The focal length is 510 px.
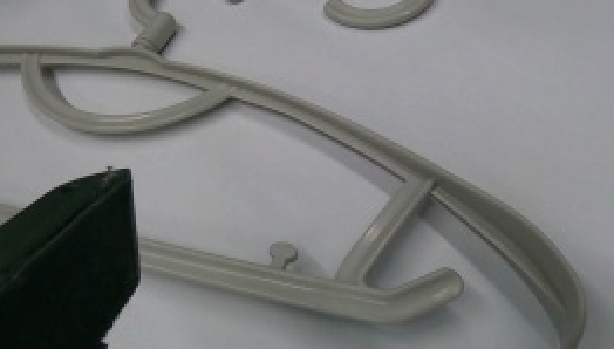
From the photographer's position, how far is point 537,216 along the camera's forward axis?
0.18m

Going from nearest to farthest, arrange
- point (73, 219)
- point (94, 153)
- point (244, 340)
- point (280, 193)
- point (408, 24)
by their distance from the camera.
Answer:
point (73, 219)
point (244, 340)
point (280, 193)
point (94, 153)
point (408, 24)

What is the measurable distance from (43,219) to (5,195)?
182mm

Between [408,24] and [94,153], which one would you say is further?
[408,24]

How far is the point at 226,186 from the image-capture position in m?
0.21

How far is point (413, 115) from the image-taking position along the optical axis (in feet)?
0.73

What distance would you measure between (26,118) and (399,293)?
20.0 cm

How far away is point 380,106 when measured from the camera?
0.747 ft

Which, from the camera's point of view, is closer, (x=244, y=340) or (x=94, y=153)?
(x=244, y=340)

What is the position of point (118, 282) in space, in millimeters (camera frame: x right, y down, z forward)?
(-29, 17, 82)

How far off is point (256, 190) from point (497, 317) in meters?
0.10

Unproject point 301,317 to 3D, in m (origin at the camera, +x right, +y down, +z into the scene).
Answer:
(-0.002, 0.048, 0.176)

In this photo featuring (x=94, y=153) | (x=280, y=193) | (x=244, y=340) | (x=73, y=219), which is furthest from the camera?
(x=94, y=153)

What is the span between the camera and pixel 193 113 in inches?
9.26

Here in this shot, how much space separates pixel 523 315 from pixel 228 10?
0.711 ft

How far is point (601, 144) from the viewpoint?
0.656 feet

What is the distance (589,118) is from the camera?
0.684 ft

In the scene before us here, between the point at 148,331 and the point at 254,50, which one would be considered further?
the point at 254,50

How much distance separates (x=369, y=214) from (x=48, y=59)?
0.19 m

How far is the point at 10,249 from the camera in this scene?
0.213ft

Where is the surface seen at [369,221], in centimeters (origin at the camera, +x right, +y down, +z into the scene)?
(2.4, 1.8, 19.5)

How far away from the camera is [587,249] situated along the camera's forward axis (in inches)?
6.91

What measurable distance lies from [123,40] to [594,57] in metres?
0.24
